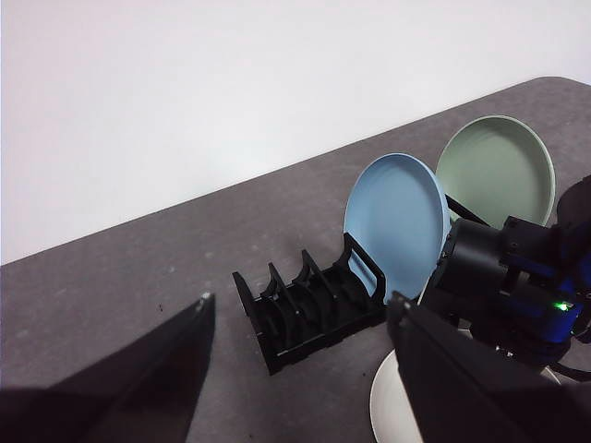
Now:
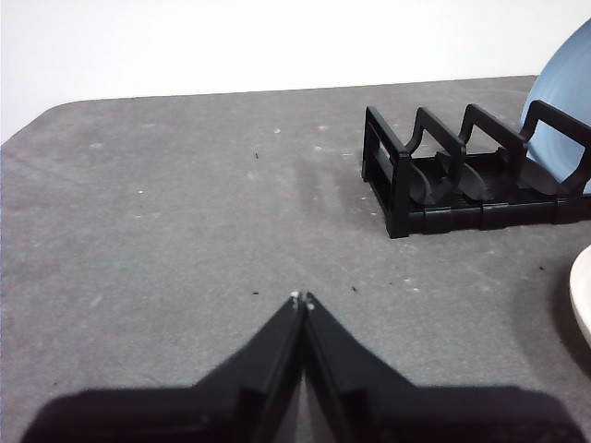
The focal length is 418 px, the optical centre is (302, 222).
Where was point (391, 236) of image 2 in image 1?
[270, 373]
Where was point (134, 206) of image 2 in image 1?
hidden
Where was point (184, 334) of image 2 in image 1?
out of view
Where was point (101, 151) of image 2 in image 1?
[29, 340]
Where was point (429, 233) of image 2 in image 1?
[295, 362]
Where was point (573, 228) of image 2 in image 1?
[385, 327]
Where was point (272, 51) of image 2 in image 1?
[149, 181]
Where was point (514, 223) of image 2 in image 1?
[347, 334]
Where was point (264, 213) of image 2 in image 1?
hidden
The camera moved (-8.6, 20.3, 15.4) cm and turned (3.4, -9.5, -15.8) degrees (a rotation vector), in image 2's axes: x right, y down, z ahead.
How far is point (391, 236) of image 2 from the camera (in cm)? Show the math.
Match in image 1: (270, 373)
Lens distortion: small
Corrected for the turn = (270, 373) rotated by (-3.4, 9.5, 15.8) degrees = (295, 395)
Parallax in y = 395 - 236 = 159 px
Pixels from centre = 395 - 222 = 173 px
Depth = (focal length * move down - pixels from centre * move ahead) / parallax = (418 * 20.3 - 173 * 15.4) / 159 = (8485.4 - 2664.2) / 159 = 5821.2 / 159 = 36.6 cm
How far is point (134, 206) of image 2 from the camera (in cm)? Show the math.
Match in image 1: hidden, so can't triangulate
Depth by eye ≈ 41.6 cm
